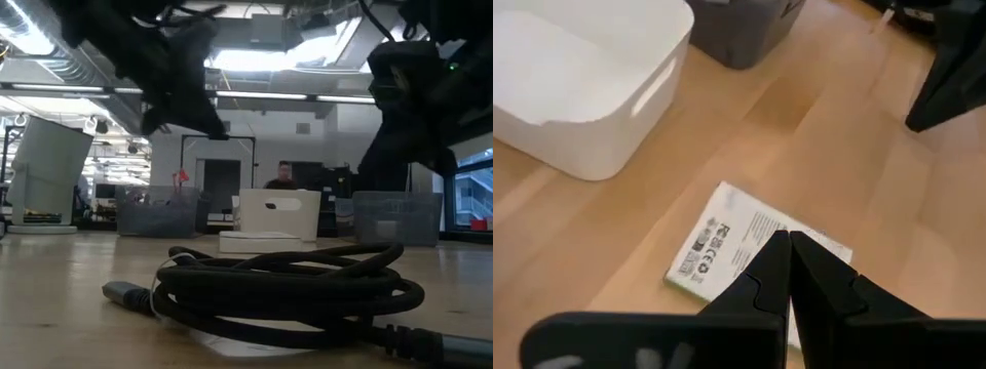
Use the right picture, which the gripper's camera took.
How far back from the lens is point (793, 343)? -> 212 mm
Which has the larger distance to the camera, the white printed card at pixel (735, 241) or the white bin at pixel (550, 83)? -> The white bin
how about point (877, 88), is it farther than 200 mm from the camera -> Yep
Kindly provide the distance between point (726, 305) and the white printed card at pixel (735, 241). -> 174 mm
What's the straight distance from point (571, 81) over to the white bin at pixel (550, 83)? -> 17 mm
